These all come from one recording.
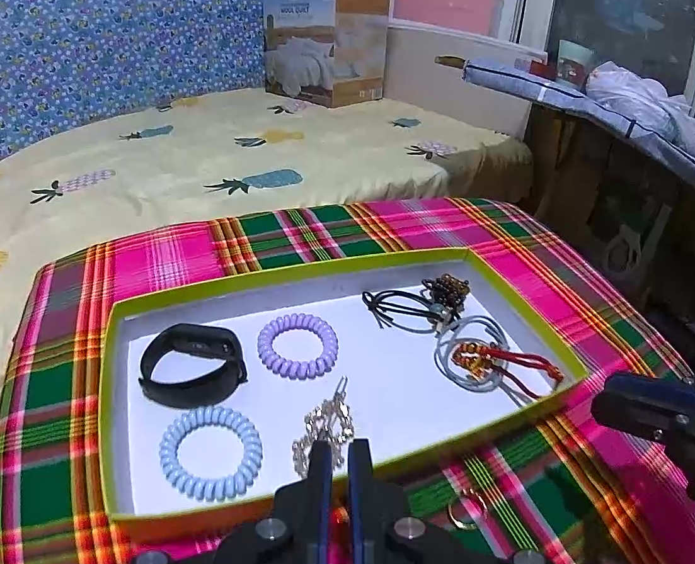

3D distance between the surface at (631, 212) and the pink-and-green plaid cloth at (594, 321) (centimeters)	111.0
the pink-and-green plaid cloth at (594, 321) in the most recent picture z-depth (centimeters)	31.9
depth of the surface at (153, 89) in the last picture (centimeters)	113.8
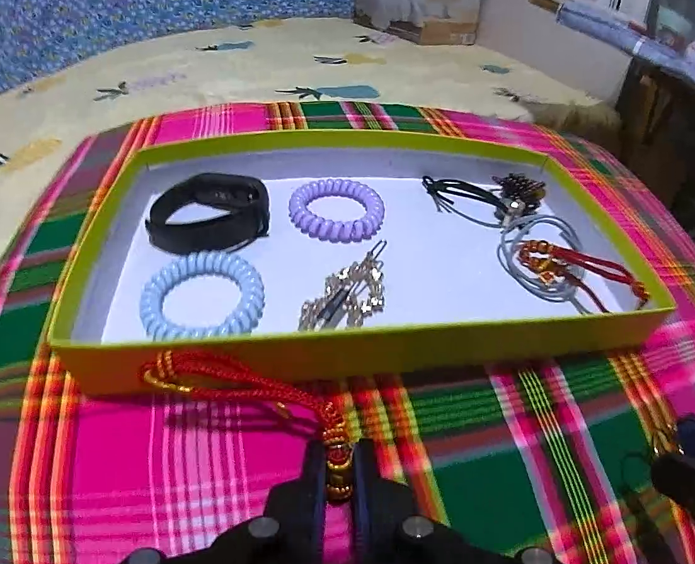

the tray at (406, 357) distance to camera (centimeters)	13.2
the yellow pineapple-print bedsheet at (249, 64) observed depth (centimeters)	76.1
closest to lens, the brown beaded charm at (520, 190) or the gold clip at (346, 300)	gold clip
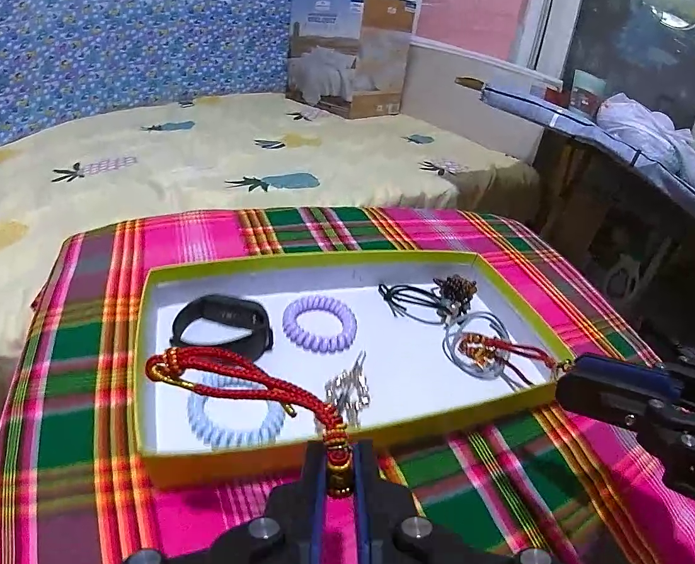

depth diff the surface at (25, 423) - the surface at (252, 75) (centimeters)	-123.9
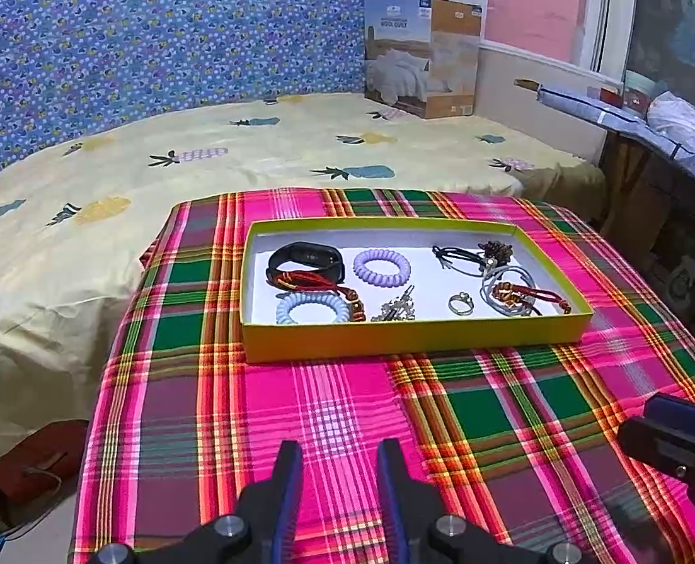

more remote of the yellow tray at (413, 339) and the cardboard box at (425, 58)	cardboard box
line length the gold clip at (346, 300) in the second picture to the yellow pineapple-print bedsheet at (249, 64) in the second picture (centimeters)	81.5
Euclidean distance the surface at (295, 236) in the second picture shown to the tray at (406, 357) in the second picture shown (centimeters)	9.2
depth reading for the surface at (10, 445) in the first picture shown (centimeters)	15.1
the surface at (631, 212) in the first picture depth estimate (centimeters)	107.7
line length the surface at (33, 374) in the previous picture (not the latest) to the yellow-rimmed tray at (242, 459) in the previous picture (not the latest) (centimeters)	16.3
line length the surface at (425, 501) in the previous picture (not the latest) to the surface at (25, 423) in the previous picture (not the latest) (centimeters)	23.4
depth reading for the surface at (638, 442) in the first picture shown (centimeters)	21.1
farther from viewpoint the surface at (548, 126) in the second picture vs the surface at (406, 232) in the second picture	surface at (548, 126) in the second picture
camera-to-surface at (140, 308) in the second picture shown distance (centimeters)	14.8
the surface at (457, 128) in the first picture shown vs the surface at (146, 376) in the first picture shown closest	surface at (146, 376) in the first picture shown
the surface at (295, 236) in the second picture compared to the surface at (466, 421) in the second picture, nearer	surface at (466, 421) in the second picture
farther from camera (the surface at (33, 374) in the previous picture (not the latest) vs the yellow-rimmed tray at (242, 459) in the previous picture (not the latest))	surface at (33, 374) in the previous picture (not the latest)
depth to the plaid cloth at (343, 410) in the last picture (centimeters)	22.5
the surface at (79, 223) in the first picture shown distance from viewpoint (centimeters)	52.0
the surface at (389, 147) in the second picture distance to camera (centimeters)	23.8
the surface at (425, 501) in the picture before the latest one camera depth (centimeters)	17.3
